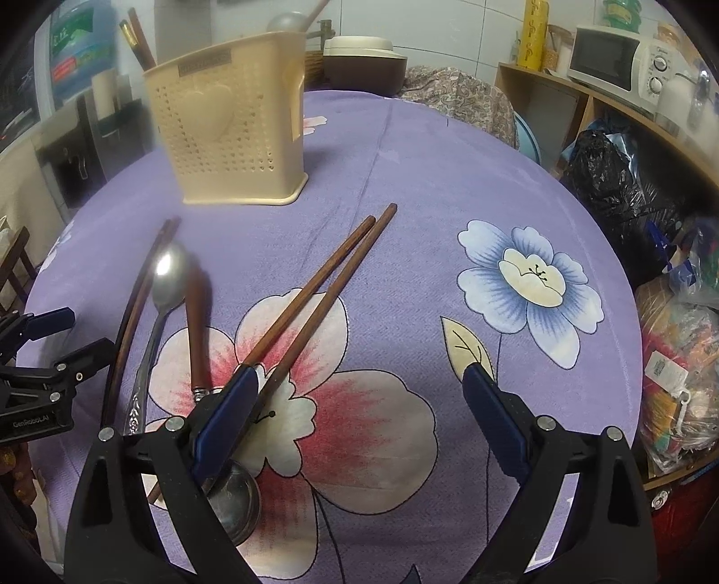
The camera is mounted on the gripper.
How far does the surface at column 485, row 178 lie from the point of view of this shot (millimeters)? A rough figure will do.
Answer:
288 mm
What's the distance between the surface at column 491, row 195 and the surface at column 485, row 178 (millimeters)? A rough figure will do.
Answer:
42 mm
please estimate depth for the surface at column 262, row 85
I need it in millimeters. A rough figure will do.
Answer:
149 mm
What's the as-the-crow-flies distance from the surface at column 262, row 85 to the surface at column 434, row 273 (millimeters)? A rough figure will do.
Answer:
187 mm
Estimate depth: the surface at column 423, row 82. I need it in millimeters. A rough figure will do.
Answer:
635 mm
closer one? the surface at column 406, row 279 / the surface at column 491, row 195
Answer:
the surface at column 406, row 279
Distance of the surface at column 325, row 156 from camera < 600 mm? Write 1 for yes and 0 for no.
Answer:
1
